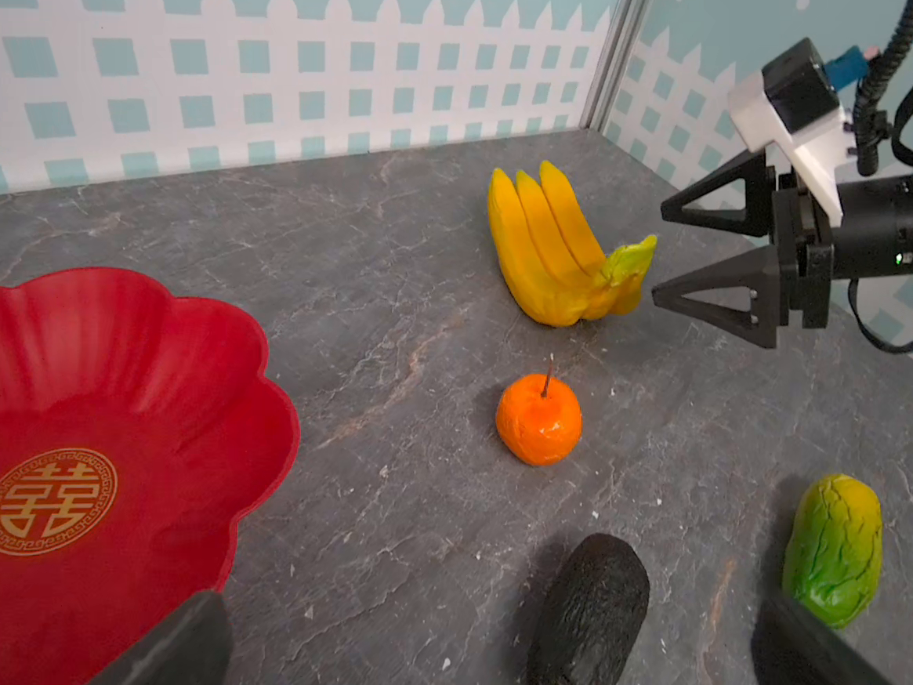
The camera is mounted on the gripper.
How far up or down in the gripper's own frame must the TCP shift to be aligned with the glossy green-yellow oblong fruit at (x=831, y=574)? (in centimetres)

Down: 18.3 centimetres

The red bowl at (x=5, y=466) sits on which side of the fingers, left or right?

Left

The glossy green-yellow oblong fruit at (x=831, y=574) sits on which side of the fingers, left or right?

Right

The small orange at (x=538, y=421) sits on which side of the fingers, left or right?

Right

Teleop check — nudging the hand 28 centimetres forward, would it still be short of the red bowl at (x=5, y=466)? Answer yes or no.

No

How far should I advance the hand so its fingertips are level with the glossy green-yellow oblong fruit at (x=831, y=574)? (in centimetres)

15.9 centimetres

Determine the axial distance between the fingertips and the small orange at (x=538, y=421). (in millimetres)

227 millimetres

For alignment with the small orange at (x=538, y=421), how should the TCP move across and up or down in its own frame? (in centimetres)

Right: 3.8 centimetres / down: 12.5 centimetres

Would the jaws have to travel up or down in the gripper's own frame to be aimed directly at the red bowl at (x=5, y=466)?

Down

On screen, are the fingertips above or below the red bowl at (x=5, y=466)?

Below

